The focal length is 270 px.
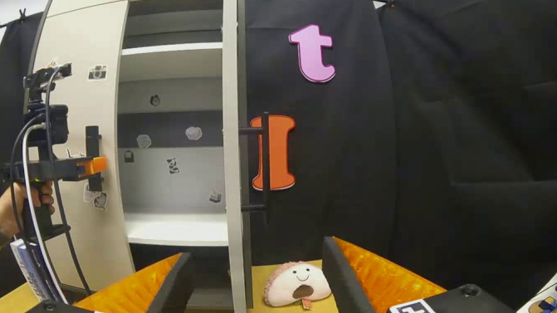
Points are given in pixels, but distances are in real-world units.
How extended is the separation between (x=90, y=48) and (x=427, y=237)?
1.117 meters

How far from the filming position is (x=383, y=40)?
3.033ft

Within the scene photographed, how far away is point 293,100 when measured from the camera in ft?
2.675

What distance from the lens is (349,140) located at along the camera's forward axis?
865 millimetres

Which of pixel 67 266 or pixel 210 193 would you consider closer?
pixel 67 266

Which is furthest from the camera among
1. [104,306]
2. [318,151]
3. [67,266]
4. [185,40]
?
[318,151]

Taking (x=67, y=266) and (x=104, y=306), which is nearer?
(x=104, y=306)

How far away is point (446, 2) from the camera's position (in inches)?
25.62

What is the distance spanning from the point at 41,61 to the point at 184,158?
44.4cm

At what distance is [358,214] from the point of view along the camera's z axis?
893 millimetres

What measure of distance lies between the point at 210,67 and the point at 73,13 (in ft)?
1.099

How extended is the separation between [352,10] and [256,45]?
0.425m

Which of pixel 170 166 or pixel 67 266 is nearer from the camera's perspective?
pixel 67 266

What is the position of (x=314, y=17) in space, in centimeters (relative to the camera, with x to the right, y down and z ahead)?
(13.9, -55.4, 82.0)

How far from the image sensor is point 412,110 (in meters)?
0.861

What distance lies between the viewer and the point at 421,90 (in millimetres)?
822

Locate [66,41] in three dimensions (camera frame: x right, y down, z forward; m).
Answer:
(-0.404, -0.247, 0.347)

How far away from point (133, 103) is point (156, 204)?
310 millimetres

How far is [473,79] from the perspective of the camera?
638 mm

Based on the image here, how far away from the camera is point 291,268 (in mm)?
664

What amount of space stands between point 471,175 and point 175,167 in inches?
34.18

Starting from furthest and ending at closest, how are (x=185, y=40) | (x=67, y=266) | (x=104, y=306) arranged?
1. (x=185, y=40)
2. (x=67, y=266)
3. (x=104, y=306)

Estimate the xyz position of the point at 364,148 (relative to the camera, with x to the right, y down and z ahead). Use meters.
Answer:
(0.296, -0.029, 0.879)
